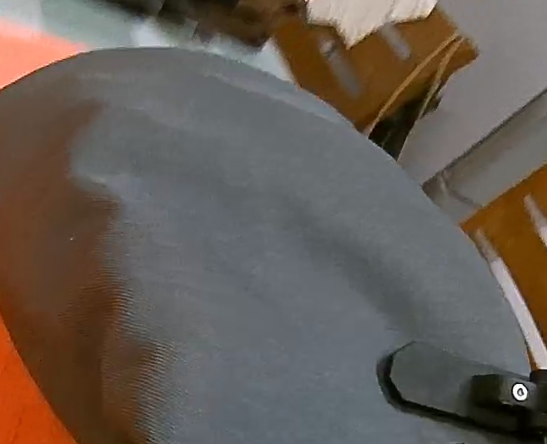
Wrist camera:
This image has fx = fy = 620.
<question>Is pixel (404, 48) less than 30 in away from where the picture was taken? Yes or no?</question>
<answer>no</answer>
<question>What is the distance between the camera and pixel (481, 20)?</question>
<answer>47.5 in</answer>
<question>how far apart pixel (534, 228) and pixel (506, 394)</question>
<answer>37.7 in</answer>
